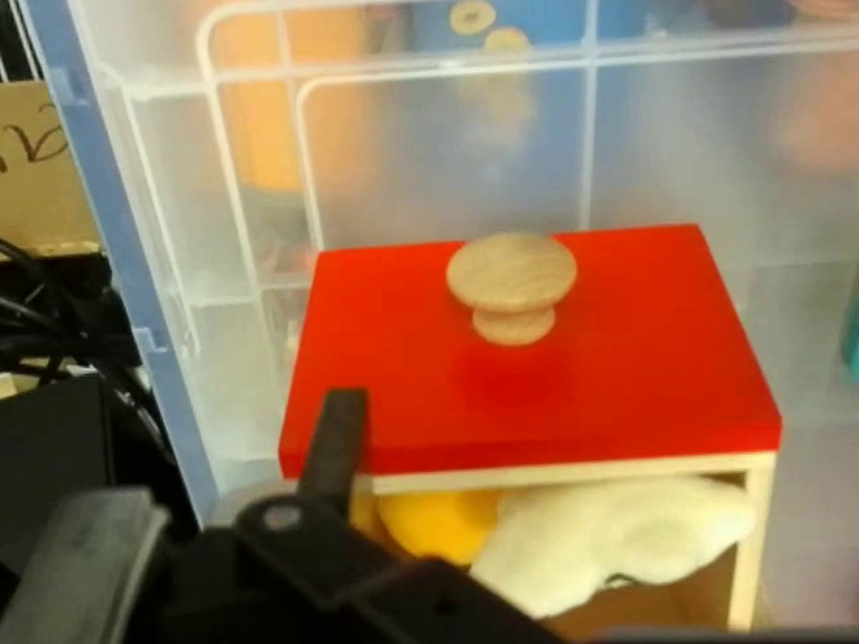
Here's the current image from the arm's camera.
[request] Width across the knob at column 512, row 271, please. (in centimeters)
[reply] About 3.0 cm across.
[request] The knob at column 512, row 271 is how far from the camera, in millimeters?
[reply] Around 236 mm.
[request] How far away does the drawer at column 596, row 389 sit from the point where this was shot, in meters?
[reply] That's 0.228 m.
